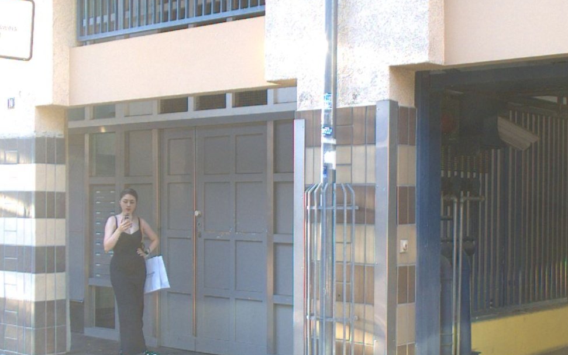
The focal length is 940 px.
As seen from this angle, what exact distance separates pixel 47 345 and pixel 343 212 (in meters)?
3.80

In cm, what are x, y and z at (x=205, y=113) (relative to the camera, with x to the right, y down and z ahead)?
(-77, -60, 932)

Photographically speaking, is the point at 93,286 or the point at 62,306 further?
the point at 93,286

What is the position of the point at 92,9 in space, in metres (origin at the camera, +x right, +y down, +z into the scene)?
(-2.12, -1.78, 10.60)

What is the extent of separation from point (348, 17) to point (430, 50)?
0.68 m

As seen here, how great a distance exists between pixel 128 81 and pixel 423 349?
3.52m

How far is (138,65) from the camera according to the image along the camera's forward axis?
811 centimetres

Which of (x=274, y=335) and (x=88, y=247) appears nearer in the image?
(x=274, y=335)

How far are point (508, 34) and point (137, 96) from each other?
3496 millimetres

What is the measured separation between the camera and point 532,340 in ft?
27.0

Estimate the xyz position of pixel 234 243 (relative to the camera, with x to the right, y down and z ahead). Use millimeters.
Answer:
(-478, 602, 9105)

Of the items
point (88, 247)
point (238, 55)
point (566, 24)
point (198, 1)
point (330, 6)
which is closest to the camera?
point (566, 24)

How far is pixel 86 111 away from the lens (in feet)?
34.6

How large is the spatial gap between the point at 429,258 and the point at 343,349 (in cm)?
83

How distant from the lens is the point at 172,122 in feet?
31.8

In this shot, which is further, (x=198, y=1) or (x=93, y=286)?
(x=93, y=286)

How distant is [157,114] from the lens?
9815 mm

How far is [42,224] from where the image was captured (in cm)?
885

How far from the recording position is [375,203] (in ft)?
20.4

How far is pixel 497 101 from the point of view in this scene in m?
7.31

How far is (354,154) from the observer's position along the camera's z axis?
6.35 meters

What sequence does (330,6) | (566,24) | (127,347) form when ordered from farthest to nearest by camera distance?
(127,347) → (330,6) → (566,24)

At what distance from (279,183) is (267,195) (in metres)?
0.17
